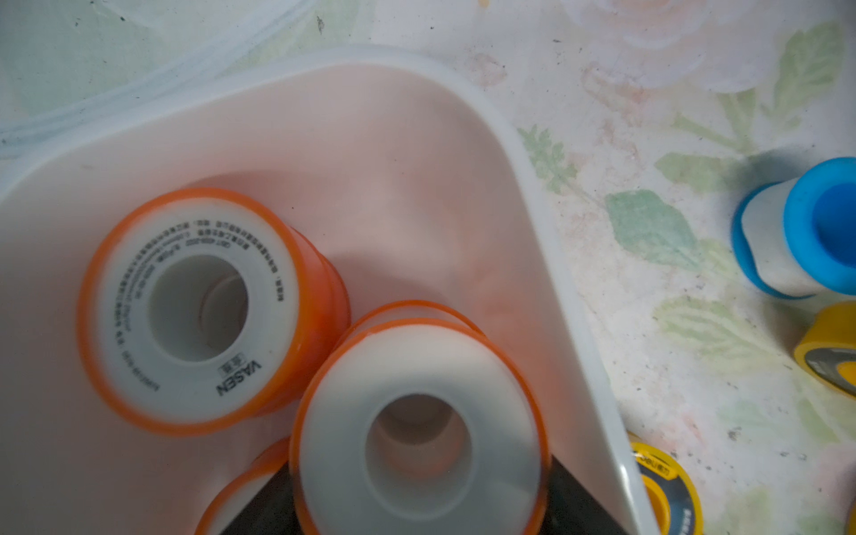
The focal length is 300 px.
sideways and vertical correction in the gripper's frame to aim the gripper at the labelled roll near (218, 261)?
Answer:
Left by 62 mm and up by 52 mm.
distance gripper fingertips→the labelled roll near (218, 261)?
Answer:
Around 85 mm.
